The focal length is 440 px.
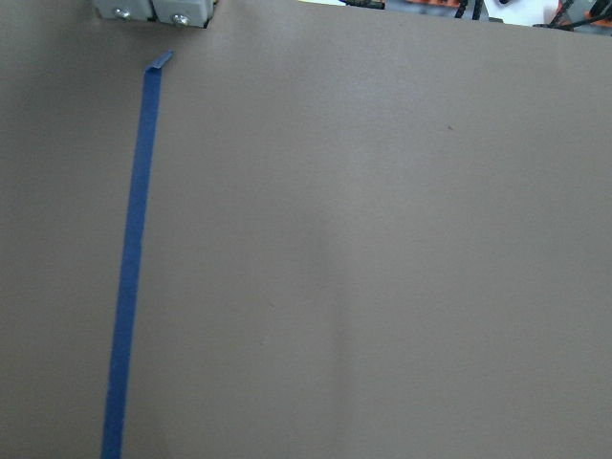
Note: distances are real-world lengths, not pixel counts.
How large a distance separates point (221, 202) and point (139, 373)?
0.10 metres

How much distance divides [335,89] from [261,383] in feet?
0.60

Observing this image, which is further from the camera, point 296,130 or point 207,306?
point 296,130

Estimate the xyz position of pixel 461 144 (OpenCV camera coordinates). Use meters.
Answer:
(0.099, -0.053, 0.284)

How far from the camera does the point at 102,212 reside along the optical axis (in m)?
0.25

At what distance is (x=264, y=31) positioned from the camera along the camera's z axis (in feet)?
0.92

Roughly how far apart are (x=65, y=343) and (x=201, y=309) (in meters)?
0.07

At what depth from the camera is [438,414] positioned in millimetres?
248

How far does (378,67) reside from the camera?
0.942 feet

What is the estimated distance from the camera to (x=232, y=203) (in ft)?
0.84

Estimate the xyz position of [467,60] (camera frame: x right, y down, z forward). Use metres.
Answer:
(0.107, -0.112, 0.297)

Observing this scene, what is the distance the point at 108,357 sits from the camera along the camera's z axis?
232mm

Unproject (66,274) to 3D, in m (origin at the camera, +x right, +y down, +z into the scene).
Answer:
(-0.129, 0.025, 0.238)

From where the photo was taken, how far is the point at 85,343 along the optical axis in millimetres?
232

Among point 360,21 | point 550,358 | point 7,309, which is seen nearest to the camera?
point 7,309

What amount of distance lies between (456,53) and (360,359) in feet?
0.69

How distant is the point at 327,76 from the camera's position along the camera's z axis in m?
0.28

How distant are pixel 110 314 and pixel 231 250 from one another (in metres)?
0.07

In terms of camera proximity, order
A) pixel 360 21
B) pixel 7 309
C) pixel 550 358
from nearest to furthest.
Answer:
pixel 7 309 → pixel 550 358 → pixel 360 21

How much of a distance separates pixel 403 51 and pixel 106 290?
9.22 inches

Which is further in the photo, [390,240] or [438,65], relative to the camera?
[438,65]

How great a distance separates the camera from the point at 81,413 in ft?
0.74

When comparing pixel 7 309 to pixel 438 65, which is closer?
pixel 7 309
